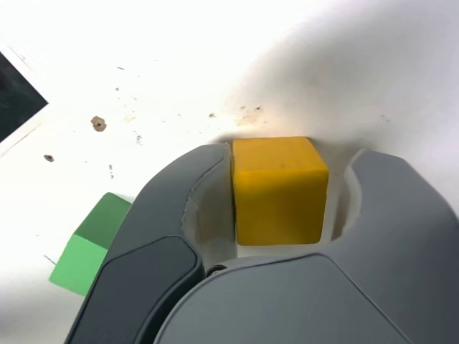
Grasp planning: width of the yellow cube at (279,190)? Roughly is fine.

4 cm.

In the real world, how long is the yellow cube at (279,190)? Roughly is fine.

5 cm.

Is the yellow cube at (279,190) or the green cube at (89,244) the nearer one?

The yellow cube.

